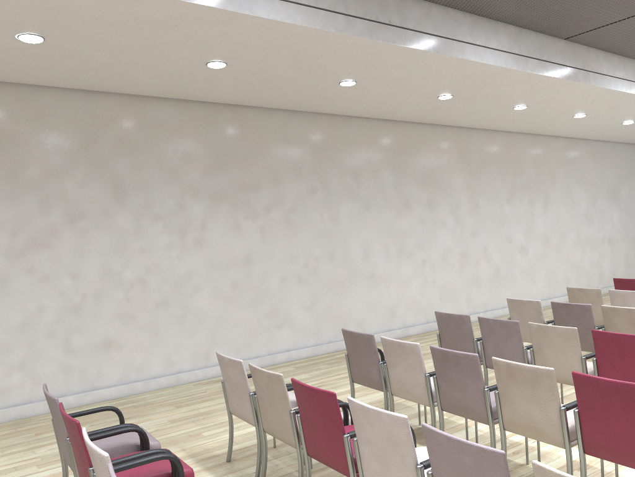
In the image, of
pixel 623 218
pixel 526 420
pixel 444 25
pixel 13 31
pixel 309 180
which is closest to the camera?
pixel 526 420

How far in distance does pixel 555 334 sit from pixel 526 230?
6770mm

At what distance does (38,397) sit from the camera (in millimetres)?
5873

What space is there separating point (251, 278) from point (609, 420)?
5011mm

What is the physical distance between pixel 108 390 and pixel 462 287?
619 centimetres

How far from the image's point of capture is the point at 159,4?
4.02 meters

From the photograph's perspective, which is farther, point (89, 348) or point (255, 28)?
point (89, 348)

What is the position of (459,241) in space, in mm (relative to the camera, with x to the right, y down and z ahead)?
(2535, 41, 9794)

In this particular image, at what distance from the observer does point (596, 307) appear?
270 inches

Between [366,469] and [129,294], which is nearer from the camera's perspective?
[366,469]

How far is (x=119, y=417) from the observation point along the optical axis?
386 centimetres

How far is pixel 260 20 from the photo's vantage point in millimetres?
4427

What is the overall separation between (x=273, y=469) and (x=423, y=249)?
574cm

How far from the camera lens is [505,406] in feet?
12.0

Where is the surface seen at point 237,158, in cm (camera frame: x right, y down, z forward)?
(-106, -107, 729)

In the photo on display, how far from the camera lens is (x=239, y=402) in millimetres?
4103

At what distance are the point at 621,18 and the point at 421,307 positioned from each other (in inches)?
197

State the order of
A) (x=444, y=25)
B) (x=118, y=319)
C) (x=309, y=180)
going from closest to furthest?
(x=444, y=25) < (x=118, y=319) < (x=309, y=180)

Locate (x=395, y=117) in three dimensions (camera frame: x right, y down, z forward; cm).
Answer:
(123, -191, 867)

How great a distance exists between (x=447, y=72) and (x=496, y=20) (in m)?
0.74

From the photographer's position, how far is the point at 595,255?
1243cm

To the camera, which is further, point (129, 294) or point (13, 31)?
point (129, 294)

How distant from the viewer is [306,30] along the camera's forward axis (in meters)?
4.71
